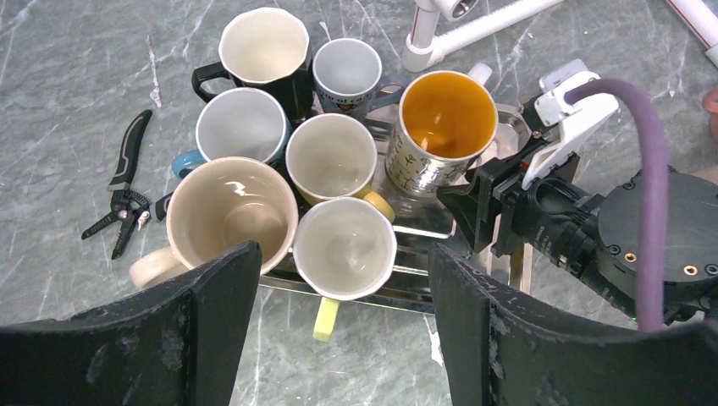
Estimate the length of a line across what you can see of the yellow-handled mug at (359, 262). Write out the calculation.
True size ≈ 7.5 cm
Endpoints: (302, 277), (395, 253)
Apparent size = √((395 − 302)² + (277 − 253)²) = 96 px
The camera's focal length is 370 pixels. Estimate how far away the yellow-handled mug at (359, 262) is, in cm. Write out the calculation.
Distance = focal length × true size / apparent size = 370 × 7.5 / 96 = 28.9 cm
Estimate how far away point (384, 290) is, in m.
0.393
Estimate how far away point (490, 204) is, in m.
0.284
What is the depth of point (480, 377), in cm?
8.6
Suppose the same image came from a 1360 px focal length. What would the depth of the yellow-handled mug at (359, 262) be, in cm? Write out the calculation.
Distance = focal length × true size / apparent size = 1360 × 7.5 / 96 = 106.2 cm
